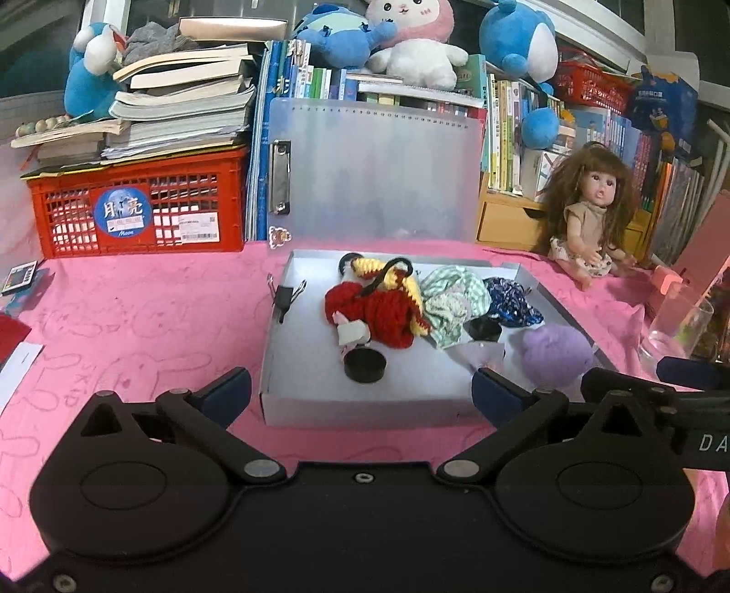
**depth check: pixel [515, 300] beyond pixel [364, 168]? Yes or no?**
No.

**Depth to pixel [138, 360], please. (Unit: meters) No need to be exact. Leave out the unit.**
0.25

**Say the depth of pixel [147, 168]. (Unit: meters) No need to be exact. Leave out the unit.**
0.38

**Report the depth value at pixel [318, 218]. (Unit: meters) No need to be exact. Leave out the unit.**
0.46

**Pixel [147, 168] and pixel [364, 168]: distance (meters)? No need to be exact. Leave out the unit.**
0.31

